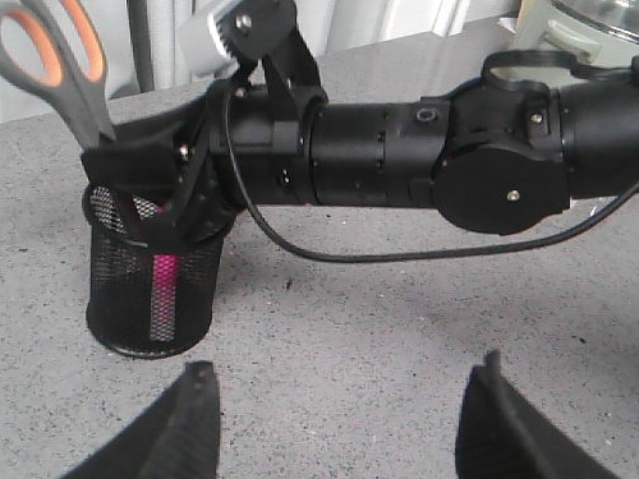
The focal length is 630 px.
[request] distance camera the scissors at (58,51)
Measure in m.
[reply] 0.325
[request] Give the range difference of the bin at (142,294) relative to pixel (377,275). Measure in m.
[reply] -0.134
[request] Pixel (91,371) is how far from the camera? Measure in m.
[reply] 0.401
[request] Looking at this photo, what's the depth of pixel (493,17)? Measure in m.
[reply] 1.129
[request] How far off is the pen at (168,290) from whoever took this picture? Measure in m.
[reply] 0.393
